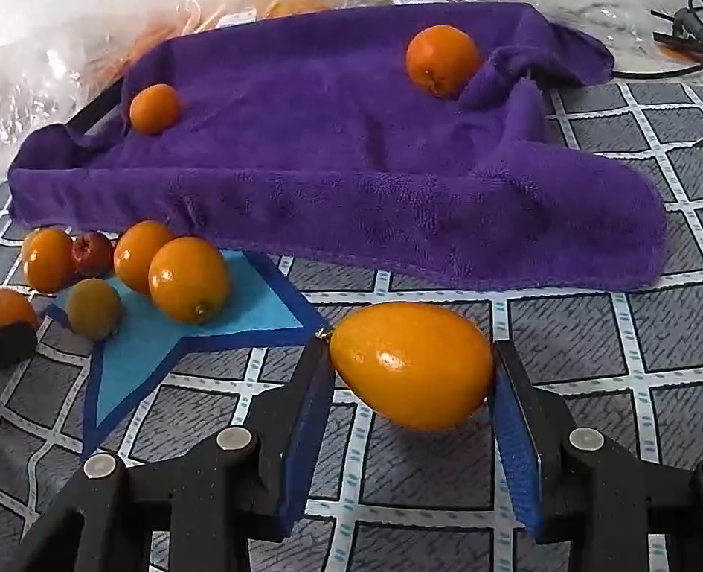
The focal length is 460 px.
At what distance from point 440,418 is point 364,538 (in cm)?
4.5

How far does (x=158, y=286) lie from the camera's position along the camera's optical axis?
0.167 m

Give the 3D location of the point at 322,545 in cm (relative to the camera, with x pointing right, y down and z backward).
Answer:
(-1.0, 7.2, -11.3)

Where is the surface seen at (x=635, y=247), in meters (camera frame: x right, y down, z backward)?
(0.095, -0.011, -0.133)

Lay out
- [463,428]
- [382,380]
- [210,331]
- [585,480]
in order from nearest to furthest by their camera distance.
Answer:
[585,480]
[382,380]
[463,428]
[210,331]

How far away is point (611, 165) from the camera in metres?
0.135

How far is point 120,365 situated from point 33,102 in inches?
14.57

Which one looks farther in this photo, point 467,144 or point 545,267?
point 467,144

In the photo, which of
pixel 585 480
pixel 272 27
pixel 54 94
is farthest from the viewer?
pixel 54 94

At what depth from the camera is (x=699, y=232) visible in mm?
141

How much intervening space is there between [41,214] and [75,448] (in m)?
0.184

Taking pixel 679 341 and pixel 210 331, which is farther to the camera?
pixel 210 331

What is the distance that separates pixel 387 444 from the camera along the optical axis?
0.425 feet

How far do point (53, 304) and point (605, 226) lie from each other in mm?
254

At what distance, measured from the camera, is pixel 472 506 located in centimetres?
11.1

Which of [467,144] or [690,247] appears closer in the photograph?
[690,247]

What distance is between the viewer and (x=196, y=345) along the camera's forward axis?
0.173 m

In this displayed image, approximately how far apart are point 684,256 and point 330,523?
15.1 centimetres

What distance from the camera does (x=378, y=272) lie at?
0.174m

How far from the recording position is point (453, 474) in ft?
0.389

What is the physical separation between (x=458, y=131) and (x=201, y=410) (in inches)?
6.70

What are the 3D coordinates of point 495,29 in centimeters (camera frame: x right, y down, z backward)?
(9.0, -16.5, -25.2)

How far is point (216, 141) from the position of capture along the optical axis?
263mm
